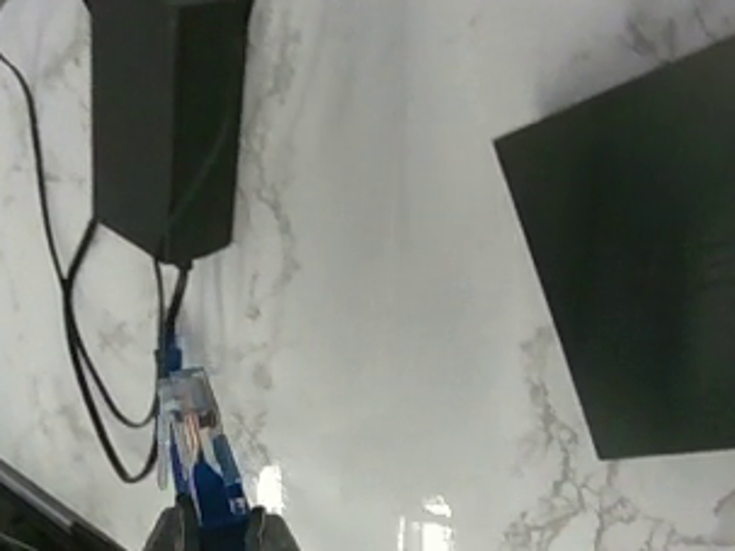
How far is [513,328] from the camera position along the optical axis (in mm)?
328

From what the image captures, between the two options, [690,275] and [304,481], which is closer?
[690,275]

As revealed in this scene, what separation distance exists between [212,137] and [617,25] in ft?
0.542

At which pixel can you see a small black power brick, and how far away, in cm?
(166, 105), 36.4 cm

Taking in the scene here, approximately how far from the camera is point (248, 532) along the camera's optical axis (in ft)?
0.421

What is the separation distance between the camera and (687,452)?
0.878 feet

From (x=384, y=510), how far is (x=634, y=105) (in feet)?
0.680

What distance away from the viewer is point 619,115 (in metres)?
0.258

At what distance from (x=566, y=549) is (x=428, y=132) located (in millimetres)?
152

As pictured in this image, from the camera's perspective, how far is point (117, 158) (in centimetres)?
39.5

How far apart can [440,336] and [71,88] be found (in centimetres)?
24.1

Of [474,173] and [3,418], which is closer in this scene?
[474,173]

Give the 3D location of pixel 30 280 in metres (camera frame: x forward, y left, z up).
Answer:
(0.560, 0.204, -0.002)

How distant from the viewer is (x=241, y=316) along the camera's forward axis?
427 millimetres

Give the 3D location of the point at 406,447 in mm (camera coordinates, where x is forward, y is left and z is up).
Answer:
(378, -15, -69)

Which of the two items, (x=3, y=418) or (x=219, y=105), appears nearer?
(x=219, y=105)

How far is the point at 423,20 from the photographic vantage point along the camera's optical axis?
321 mm

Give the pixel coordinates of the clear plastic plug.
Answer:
[187,416]

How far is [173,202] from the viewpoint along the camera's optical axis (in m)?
0.383
